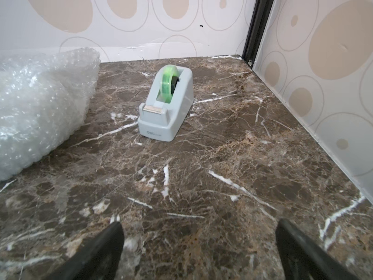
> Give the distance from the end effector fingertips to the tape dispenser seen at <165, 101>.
about 173 mm
